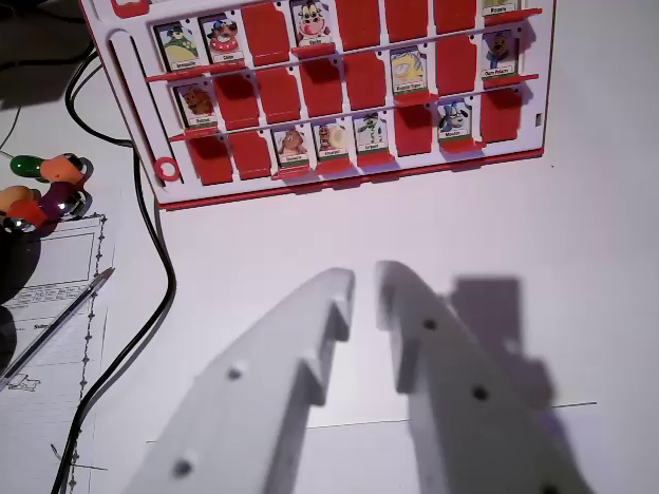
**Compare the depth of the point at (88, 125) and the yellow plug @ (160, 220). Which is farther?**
not visible

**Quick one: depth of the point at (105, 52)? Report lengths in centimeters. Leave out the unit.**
24.8

